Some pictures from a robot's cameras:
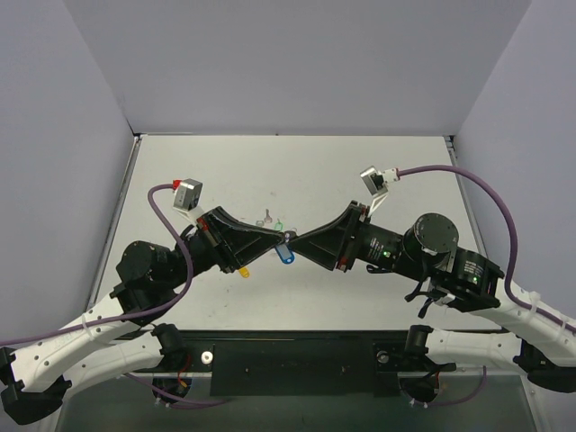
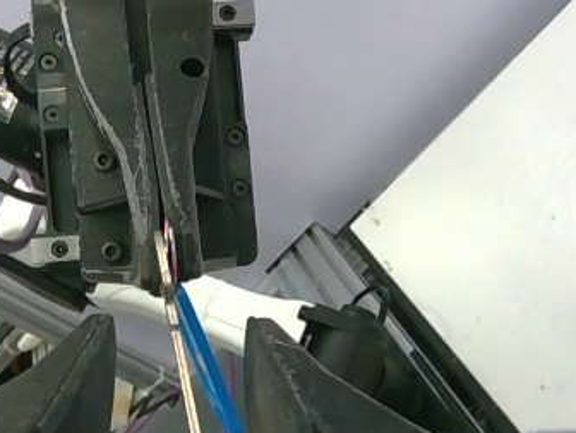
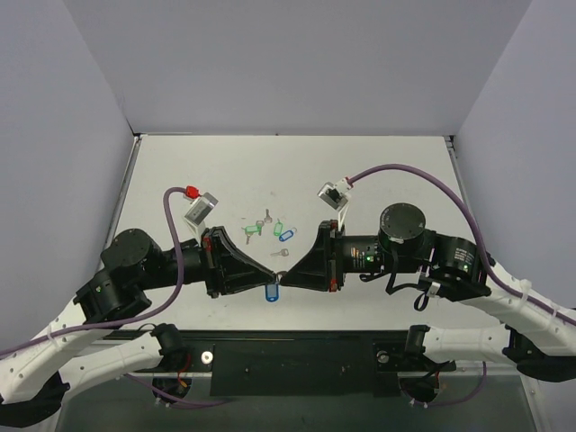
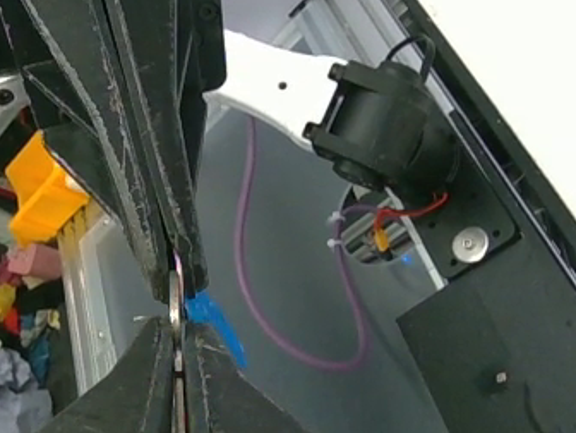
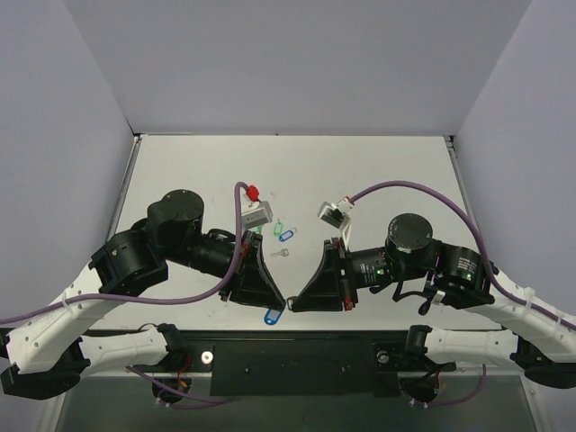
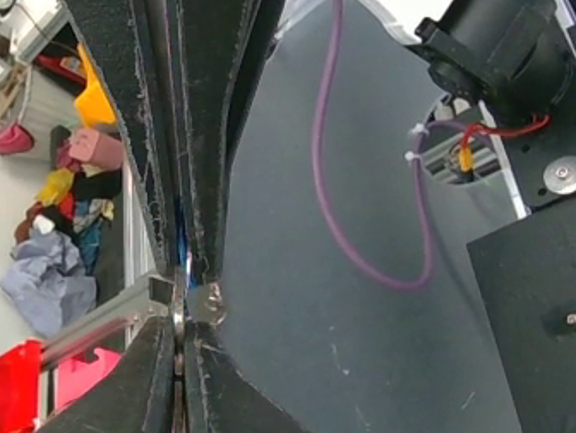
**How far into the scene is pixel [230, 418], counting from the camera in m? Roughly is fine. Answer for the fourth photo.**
approx. 0.09 metres

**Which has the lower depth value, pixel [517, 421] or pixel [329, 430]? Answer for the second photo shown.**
pixel [329, 430]

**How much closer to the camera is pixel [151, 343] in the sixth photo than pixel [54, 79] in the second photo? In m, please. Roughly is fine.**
0.10 metres

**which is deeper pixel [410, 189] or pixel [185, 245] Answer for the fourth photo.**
pixel [410, 189]

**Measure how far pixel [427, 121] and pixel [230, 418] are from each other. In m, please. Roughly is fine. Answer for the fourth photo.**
approx. 0.46 metres

